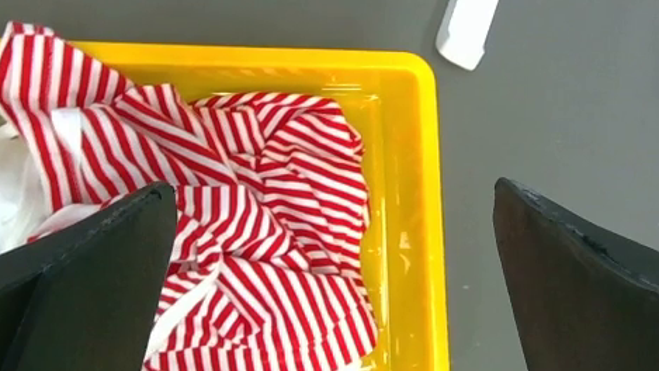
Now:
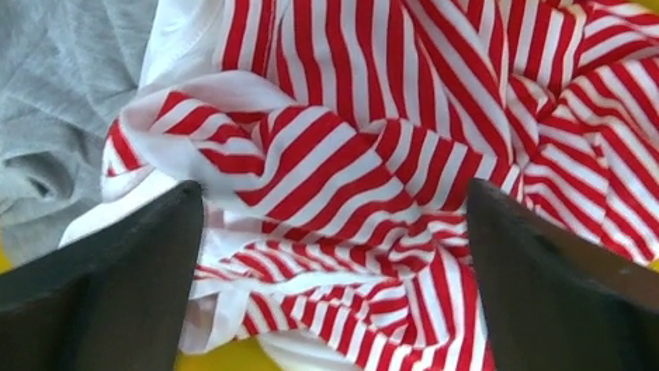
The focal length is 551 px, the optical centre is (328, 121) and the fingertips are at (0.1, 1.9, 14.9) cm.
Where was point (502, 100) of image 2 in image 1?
[227, 165]
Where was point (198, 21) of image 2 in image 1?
[25, 205]
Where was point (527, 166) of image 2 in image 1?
[263, 198]
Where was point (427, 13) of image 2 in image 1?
[160, 136]
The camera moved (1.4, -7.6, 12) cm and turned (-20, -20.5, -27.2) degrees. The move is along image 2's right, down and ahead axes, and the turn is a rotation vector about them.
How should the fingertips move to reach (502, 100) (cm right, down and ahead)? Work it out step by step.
Match in image 1: (227, 165)
Lens distortion: small
Without the rotation = (227, 165) rotated by (20, 20.5, 27.2) degrees = (459, -32)
Disparity in y = -32 - 100 = -132 px
Pixels from centre = -32 - 121 = -153 px
Depth = (focal length * move down - pixels from centre * move ahead) / disparity = (551 * (-7.6) - (-153) * 12) / (-132) = (-4187.6 - (-1836)) / (-132) = -2351.6 / (-132) = 17.8 cm
Right of the camera = (x - centre x) * depth / focal length = (502 - 328) * 17.8 / 551 = 5.6 cm
Down from the camera = (y - centre y) * depth / focal length = (100 - 121) * 17.8 / 551 = -0.7 cm
From the fingertips = (right, down, depth) - fingertips = (5.6, -0.7, 17.8) - (0.1, 1.9, 14.9) = (5.5, -2.6, 2.9) cm
Would the fingertips close on that exact spot? no
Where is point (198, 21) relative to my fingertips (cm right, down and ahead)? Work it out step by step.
Match in image 1: (25, 205)
Lens distortion: small
Without the rotation = (25, 205) rotated by (20, 20.5, 27.2) degrees = (275, -77)
Disparity in y = -77 - 21 = -98 px
Pixels from centre = -77 - 121 = -198 px
Depth = (focal length * move down - pixels from centre * move ahead) / disparity = (551 * (-7.6) - (-198) * 12) / (-98) = (-4187.6 - (-2376)) / (-98) = -1811.6 / (-98) = 18.5 cm
Right of the camera = (x - centre x) * depth / focal length = (198 - 328) * 18.5 / 551 = -4.4 cm
Down from the camera = (y - centre y) * depth / focal length = (21 - 121) * 18.5 / 551 = -3.4 cm
From the fingertips = (right, down, depth) - fingertips = (-4.4, -3.4, 18.5) - (0.1, 1.9, 14.9) = (-4.5, -5.3, 3.6) cm
Would the fingertips close on that exact spot? no
